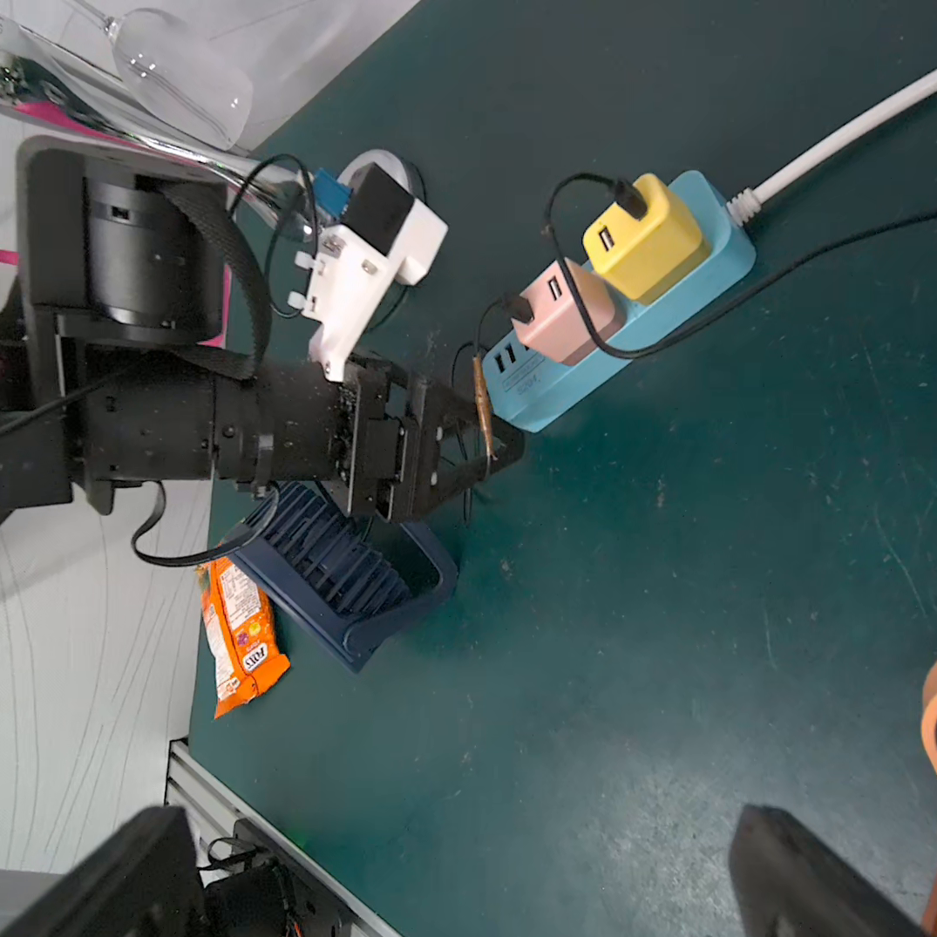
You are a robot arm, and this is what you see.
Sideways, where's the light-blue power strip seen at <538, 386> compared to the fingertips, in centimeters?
About 5.6 centimeters to the right, I think.

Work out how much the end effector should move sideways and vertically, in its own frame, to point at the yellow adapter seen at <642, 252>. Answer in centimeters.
Move the gripper 9.1 centimeters to the right and 6.9 centimeters up.

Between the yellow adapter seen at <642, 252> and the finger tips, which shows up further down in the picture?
The finger tips are further down in the picture.

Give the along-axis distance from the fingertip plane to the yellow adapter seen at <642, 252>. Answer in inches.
Approx. 8.9 inches.

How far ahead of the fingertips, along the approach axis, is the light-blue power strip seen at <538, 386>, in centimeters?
It's 27.8 centimeters.

